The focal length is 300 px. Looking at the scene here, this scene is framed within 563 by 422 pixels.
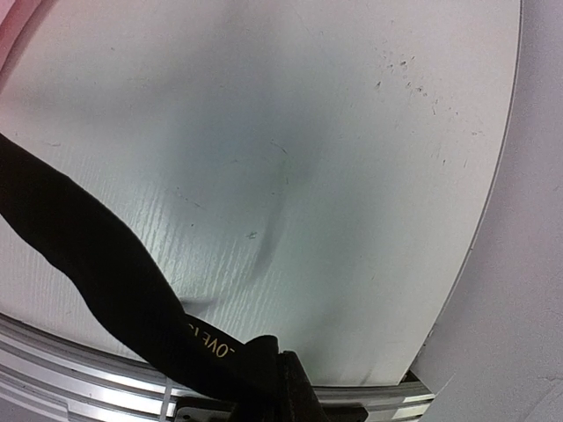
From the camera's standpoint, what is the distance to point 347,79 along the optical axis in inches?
8.01

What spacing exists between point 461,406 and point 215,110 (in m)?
0.371

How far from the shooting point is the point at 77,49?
0.152m

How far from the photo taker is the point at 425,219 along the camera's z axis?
9.75 inches

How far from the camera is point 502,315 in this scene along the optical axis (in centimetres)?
23.6

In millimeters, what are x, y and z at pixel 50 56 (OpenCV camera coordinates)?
(-152, -105, 148)

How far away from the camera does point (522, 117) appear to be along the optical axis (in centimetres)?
25.1

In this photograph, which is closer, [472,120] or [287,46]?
[287,46]

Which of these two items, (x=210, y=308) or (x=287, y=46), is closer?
(x=287, y=46)

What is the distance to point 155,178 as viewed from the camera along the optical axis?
0.186 m

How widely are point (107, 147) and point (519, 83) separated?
0.413 m

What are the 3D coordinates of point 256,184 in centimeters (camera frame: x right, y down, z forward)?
(-1.3, -1.8, 20.4)

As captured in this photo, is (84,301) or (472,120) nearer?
(84,301)

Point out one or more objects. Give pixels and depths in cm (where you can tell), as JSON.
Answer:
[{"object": "ribbon", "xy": [97, 264]}, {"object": "rail", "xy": [79, 374], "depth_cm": 18.8}]

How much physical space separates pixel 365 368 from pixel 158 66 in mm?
320

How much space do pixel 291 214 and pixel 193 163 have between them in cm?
7.7

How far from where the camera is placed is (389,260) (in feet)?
0.809

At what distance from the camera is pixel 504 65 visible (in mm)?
241
